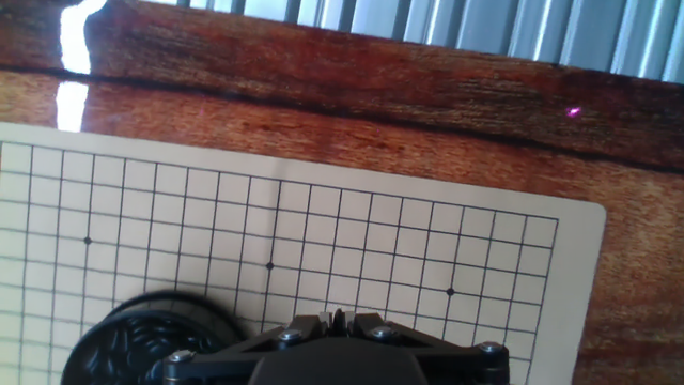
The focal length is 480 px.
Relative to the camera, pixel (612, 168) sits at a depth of 36.6 centimetres.
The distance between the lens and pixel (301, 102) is 36.2 centimetres.
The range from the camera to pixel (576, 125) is 36.3 centimetres.
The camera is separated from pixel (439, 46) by 35.8 centimetres.
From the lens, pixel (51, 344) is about 38.4 centimetres away.
